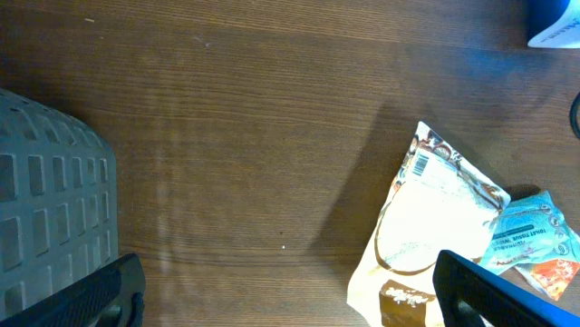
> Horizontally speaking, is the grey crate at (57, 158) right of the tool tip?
No
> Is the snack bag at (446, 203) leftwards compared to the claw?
No
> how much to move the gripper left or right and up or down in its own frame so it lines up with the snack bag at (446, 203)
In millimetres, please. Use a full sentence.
To line the gripper up with the snack bag at (446, 203) in its own frame, it should move 167 mm to the right and 105 mm down.
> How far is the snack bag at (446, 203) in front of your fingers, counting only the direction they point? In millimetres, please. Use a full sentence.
The snack bag at (446, 203) lies ahead of the gripper tips, along the gripper axis, by 194 mm.
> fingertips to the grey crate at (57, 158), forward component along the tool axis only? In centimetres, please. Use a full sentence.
The approach-axis offset between the TCP and the grey crate at (57, 158) is 12.2 cm.
